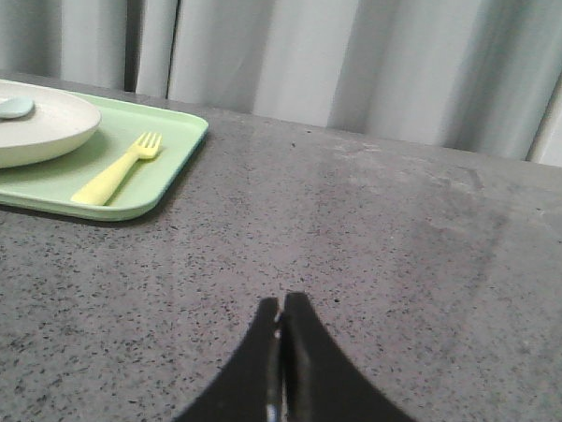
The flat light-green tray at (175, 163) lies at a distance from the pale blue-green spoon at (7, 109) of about 18 centimetres.
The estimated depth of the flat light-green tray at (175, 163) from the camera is 43 centimetres.
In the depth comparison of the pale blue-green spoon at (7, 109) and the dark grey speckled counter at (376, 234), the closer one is the dark grey speckled counter.
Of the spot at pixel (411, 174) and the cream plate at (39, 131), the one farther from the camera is the spot at pixel (411, 174).
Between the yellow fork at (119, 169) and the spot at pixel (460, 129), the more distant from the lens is the spot at pixel (460, 129).
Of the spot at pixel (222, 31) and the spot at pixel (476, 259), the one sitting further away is the spot at pixel (222, 31).
